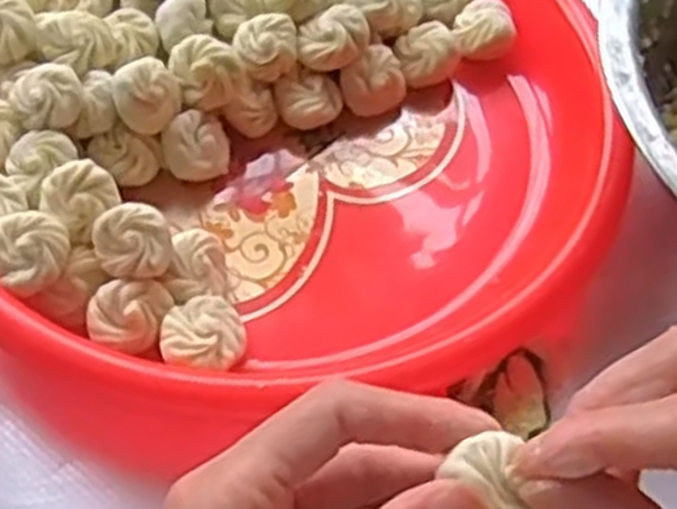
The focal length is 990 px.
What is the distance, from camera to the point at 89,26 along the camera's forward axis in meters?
0.41

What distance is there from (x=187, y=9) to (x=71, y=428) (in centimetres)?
18.4

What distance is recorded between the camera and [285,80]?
1.419ft

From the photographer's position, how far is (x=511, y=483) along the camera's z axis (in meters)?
0.26

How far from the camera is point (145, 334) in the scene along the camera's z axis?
1.180 feet

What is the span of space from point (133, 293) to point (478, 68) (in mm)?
208

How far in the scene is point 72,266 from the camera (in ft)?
1.20

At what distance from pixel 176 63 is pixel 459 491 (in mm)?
234

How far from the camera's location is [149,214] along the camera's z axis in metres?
0.36

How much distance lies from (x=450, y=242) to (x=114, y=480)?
0.16m

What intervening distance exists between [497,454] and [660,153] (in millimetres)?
141

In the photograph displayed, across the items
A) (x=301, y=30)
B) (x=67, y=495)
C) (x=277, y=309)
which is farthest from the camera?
(x=301, y=30)

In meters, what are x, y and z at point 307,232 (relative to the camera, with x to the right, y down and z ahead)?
(-0.013, -0.009, 0.410)

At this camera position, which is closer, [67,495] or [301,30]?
[67,495]

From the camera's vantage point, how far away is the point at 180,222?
1.341 ft

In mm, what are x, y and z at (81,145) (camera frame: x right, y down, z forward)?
(-108, -46, 411)

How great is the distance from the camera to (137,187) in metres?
0.41

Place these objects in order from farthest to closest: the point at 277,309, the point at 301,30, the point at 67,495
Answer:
the point at 301,30 > the point at 277,309 > the point at 67,495

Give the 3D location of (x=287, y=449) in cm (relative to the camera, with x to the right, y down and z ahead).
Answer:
(-1.3, 4.9, 25.3)

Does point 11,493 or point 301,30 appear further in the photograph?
point 301,30

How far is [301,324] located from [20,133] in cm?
13.7

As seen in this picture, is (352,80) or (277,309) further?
(352,80)

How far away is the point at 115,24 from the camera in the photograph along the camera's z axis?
42.2cm
